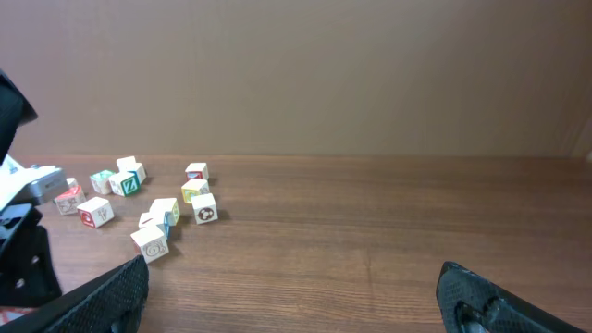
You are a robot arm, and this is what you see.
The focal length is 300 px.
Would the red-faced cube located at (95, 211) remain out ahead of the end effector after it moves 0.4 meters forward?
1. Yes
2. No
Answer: 2.
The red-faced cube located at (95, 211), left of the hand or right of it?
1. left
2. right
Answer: 1.
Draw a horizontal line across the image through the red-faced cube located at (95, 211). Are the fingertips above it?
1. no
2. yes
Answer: 1.
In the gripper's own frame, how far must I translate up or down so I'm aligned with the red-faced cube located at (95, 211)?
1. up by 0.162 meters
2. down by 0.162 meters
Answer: 2.
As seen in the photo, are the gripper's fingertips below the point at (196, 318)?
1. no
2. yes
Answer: 1.
